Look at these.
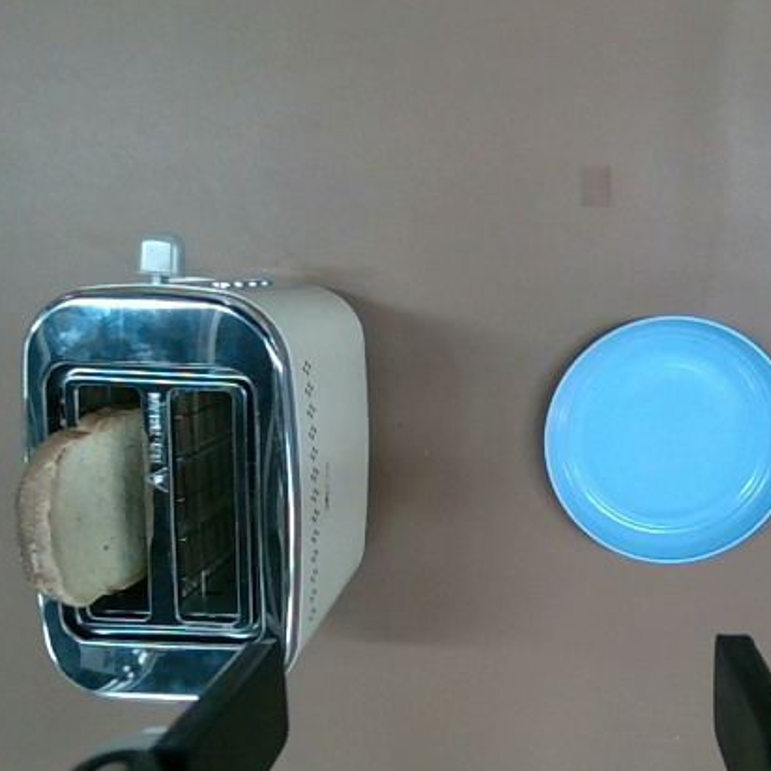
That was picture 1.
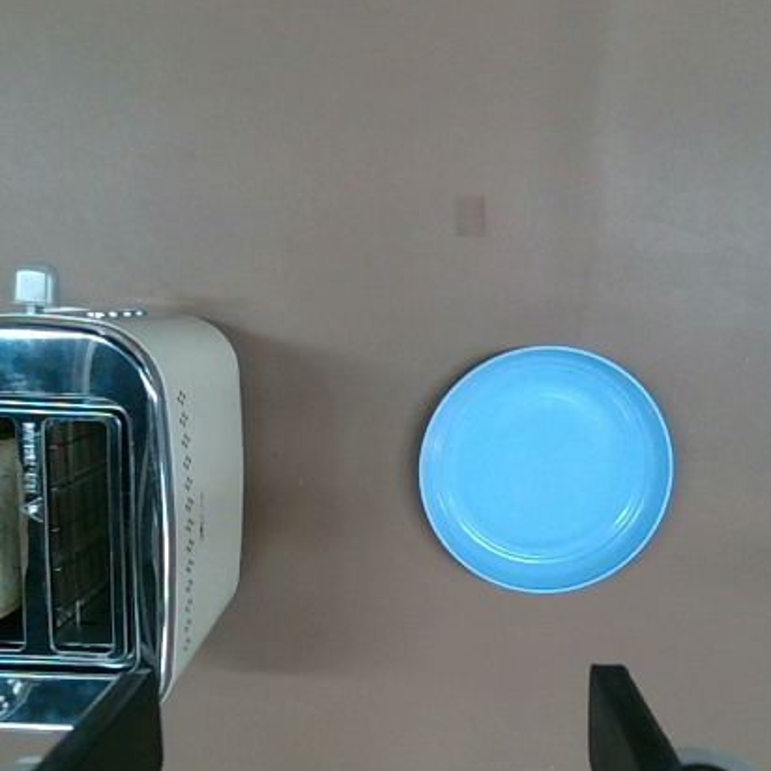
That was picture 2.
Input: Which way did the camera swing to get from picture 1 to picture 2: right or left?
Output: Right
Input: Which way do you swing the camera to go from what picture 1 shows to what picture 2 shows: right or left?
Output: Right
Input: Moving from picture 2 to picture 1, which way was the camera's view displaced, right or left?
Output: Left
